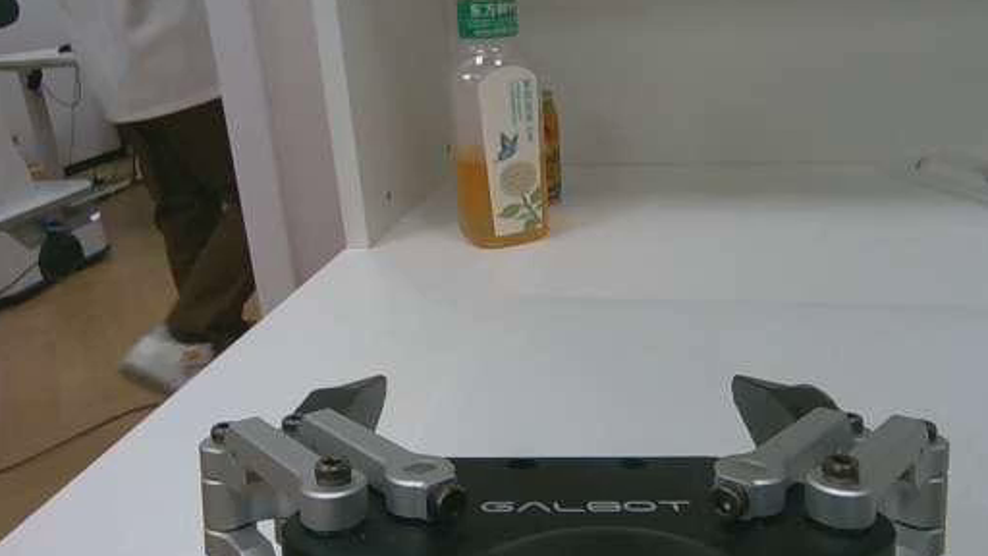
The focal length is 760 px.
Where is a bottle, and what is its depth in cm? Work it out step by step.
Pixel: (500, 163)
Endpoints: (454, 100), (539, 96)
Span in pixels = √((539 − 454)² + (100 − 96)²) = 85 px
Actual span ≈ 5.9 cm
Distance = focal length × actual span / span in pixels = 760 × 5.9 / 85 = 52.8 cm
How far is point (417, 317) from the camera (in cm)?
44.8
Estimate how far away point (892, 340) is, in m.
0.37
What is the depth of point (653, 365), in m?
0.36
